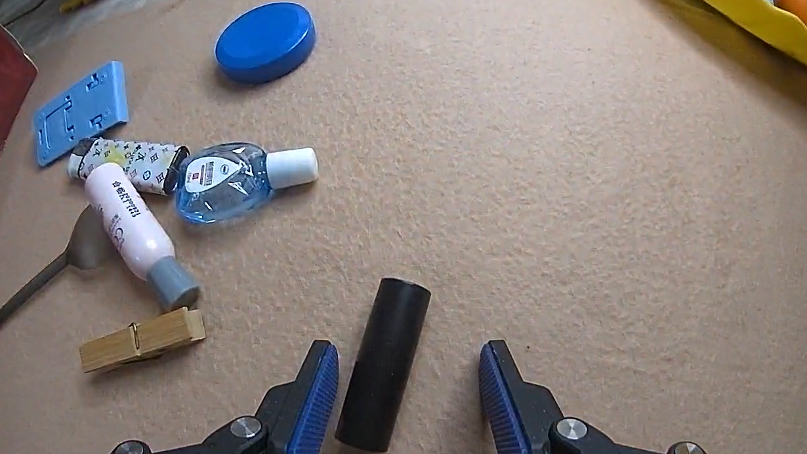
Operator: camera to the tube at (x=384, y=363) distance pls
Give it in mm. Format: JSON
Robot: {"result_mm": 113}
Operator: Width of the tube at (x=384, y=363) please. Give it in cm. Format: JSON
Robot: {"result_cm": 1.6}
